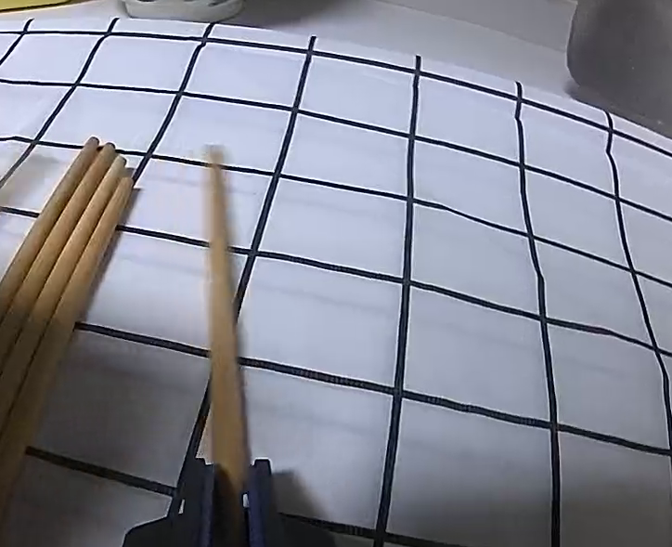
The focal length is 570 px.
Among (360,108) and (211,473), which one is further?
(360,108)

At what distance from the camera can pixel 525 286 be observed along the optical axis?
0.601 feet

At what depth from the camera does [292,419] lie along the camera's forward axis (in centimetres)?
13.6

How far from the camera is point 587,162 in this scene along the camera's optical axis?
9.19 inches

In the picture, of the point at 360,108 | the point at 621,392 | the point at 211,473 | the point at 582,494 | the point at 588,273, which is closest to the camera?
the point at 211,473

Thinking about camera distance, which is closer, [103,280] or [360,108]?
[103,280]

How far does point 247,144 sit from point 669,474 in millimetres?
182

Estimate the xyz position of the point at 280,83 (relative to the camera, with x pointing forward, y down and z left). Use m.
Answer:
(0.228, -0.079, 0.020)

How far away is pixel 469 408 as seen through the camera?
147mm

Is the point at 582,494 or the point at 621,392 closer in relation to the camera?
the point at 582,494

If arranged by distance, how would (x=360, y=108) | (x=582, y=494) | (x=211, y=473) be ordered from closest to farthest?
(x=211, y=473) < (x=582, y=494) < (x=360, y=108)

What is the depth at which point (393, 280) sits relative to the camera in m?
0.173

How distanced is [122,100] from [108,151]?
1.44 inches

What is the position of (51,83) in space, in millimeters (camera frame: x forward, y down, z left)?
(217, -87, 118)

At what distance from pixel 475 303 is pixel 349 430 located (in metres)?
0.062

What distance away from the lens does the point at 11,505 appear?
10.6 centimetres

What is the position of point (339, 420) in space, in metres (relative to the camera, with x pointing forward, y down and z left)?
(0.138, 0.036, -0.001)

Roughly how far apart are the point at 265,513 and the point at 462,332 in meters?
0.088

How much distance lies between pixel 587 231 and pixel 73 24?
0.247 m

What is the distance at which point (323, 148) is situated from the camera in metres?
0.212

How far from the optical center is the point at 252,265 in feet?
0.549

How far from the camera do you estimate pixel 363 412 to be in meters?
0.141

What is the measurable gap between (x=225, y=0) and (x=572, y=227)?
198 millimetres
